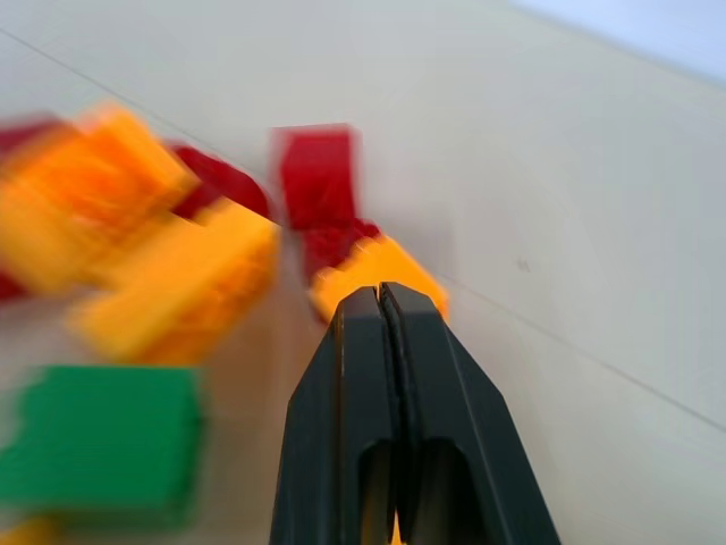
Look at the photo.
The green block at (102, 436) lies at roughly 9.1 cm from the camera.
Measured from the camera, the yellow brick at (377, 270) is 12.9 cm away.
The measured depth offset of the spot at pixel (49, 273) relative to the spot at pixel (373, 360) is 5.3 cm.
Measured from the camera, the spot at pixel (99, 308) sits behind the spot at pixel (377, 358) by 4.8 cm.
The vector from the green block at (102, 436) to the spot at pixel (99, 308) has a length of 3.6 cm.
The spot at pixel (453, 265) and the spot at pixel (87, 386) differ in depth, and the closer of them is the spot at pixel (87, 386).
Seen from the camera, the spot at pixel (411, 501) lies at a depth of 6.3 cm.
